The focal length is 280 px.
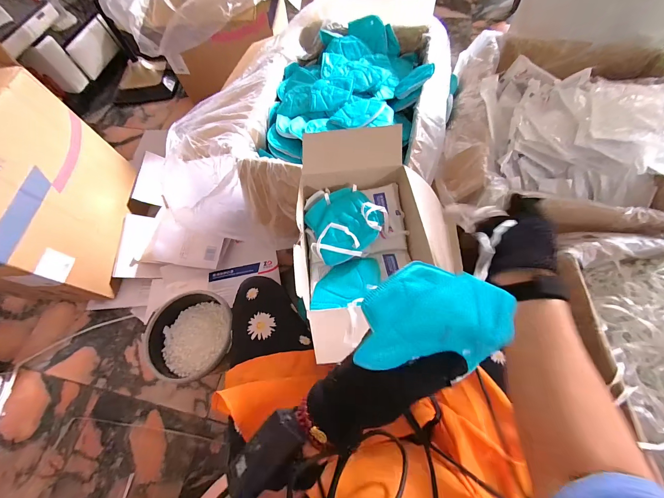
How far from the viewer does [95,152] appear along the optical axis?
0.982 metres

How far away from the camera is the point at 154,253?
1.068m

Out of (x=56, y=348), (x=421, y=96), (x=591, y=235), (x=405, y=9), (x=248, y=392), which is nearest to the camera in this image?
(x=248, y=392)

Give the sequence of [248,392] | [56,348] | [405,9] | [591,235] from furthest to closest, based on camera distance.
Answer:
[56,348] → [405,9] → [591,235] → [248,392]

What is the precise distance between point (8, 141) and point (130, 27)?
57.5 centimetres

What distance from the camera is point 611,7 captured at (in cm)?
64.4

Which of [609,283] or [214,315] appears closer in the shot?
[609,283]

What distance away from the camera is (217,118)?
70.9 cm

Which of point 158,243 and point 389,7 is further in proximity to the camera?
point 158,243

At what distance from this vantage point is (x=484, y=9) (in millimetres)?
1538

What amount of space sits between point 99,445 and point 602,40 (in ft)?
5.865

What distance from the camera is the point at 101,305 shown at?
1.032 m

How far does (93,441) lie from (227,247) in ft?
2.359

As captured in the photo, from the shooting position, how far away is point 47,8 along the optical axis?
4.200ft

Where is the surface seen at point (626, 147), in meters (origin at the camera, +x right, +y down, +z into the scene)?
(0.524, -0.181, 0.499)

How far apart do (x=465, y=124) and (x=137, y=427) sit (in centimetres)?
129.6

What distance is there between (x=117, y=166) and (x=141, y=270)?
403 millimetres

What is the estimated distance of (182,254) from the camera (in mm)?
1017

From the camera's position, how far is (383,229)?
1.657 ft

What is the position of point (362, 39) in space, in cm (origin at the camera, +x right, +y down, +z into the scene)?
(9.0, -61.9, 82.6)

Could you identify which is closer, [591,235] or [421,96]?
[591,235]

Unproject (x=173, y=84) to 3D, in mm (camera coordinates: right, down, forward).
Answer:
(-873, -913, 1549)

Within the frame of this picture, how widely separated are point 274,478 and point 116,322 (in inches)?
44.31
